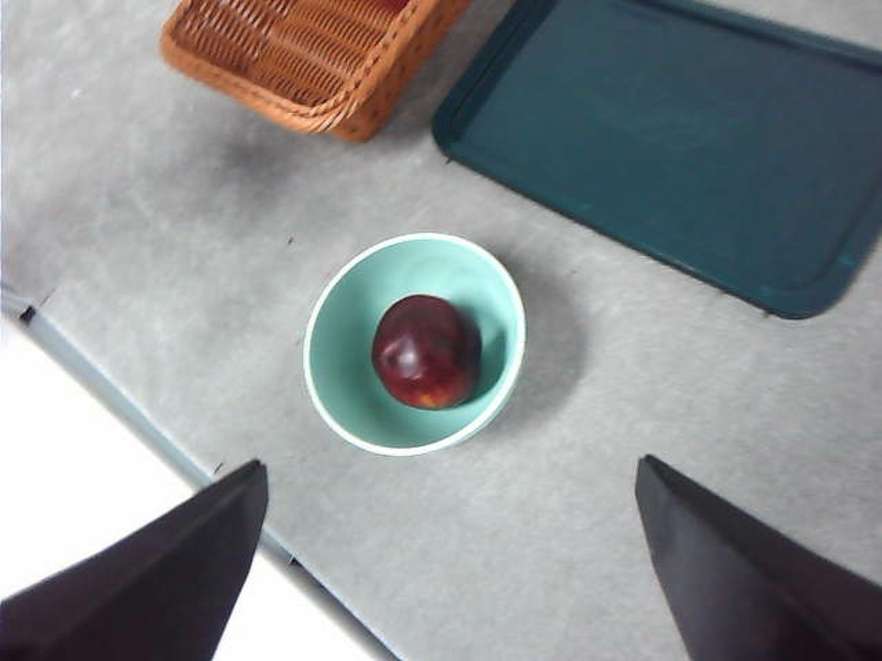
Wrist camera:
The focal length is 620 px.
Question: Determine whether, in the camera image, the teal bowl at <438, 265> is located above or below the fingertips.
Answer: Above.

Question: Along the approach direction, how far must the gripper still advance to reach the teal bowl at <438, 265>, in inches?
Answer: About 9.3 inches.

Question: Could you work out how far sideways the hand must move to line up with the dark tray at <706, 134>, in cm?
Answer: Right: 14.7 centimetres.

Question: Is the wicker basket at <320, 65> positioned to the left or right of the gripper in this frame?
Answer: Left.

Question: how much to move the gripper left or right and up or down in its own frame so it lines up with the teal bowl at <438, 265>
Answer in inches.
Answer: Left: 0.3 inches and down: 0.8 inches.

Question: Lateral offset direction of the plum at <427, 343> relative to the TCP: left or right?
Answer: Left.

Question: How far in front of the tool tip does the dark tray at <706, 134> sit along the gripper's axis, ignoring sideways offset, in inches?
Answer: About 10.8 inches.

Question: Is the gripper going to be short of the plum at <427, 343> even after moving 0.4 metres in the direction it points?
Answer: No.

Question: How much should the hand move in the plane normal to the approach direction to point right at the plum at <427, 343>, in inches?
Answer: Left: 0.5 inches and down: 2.0 inches.

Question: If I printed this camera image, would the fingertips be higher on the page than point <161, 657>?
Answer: Yes.

